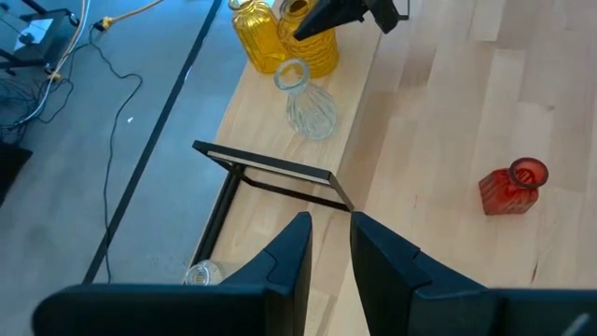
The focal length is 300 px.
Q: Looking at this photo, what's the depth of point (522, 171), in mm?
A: about 346mm
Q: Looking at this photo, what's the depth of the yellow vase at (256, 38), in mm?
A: about 390mm
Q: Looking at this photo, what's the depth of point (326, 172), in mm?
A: about 341mm
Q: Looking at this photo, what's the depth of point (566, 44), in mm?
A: about 483mm
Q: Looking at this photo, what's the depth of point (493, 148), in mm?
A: about 463mm
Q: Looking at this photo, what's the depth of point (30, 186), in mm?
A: about 2060mm
